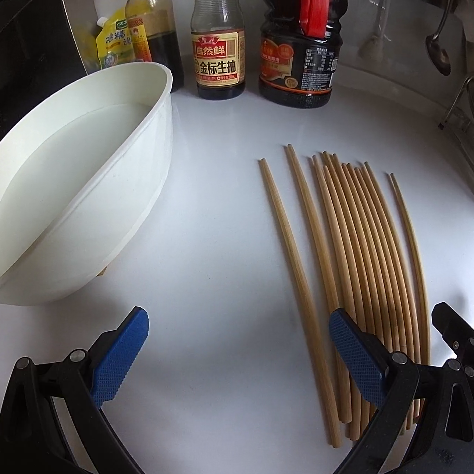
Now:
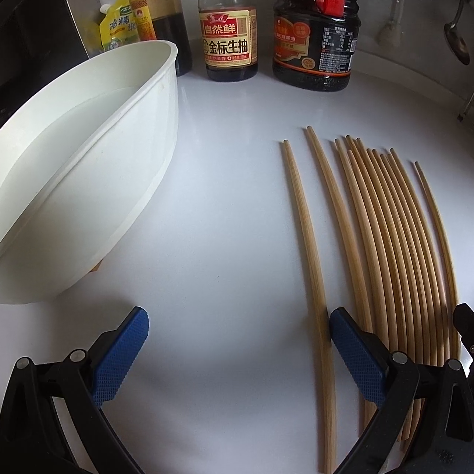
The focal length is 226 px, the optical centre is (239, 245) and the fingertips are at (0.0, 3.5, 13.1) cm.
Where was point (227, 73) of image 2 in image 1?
[216, 91]
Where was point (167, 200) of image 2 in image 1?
[164, 211]
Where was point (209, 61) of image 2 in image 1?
[200, 80]
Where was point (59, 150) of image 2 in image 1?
[63, 161]
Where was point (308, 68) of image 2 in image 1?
[291, 87]
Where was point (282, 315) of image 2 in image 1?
[268, 313]
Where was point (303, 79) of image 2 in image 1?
[286, 98]
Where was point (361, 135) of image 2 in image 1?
[337, 150]
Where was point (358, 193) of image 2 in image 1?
[331, 204]
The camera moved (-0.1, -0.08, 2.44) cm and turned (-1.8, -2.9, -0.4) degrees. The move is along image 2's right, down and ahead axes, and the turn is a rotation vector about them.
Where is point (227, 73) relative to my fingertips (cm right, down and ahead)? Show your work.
Match in image 1: (216, 91)
Lens distortion: too large to triangulate
Estimated depth ≈ 21.2 cm
Right of the camera ≈ -1.4 cm
Down from the camera ≈ -20.6 cm
Offset = (right, down, depth) − fingertips = (-1.4, -20.6, 21.2) − (0.0, 3.5, 13.1) = (-1.4, -24.1, 8.1) cm
If I closed now, would that point be between the fingertips? no
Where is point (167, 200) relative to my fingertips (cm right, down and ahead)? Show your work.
Match in image 1: (164, 211)
Lens distortion: small
Without the rotation = (164, 211) rotated by (1.8, 2.9, 0.4) degrees = (176, 204)
Parallax in x = 176 − 167 = 9 px, too small to triangulate
Estimated depth ≈ 15.3 cm
Right of the camera ≈ -5.1 cm
Down from the camera ≈ -3.2 cm
Offset = (right, down, depth) − fingertips = (-5.1, -3.2, 15.3) − (0.0, 3.5, 13.1) = (-5.1, -6.7, 2.2) cm
If I closed now, would that point be between the fingertips? no
